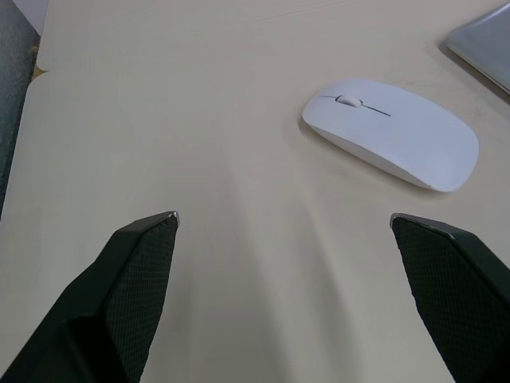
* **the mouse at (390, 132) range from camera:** 20 centimeters.
